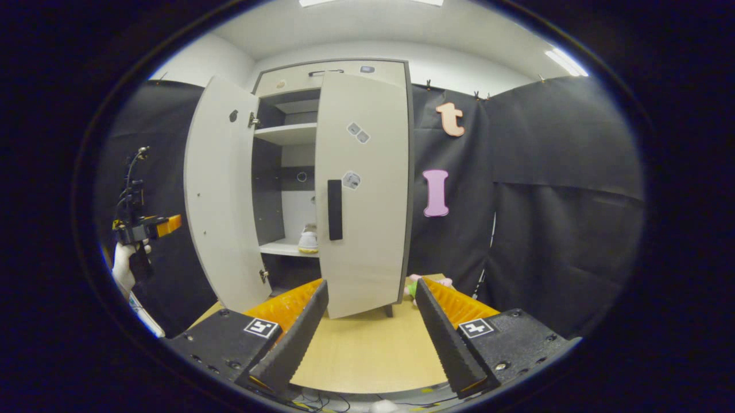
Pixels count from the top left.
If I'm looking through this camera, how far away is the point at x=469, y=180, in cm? 103.0 centimetres
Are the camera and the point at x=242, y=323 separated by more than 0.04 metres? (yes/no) Yes
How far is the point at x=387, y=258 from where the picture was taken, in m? 0.534 metres
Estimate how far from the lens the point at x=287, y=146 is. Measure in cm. 74.0 centimetres
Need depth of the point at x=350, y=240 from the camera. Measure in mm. 487 millimetres
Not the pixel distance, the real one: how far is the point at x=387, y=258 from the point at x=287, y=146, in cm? 69.2 centimetres
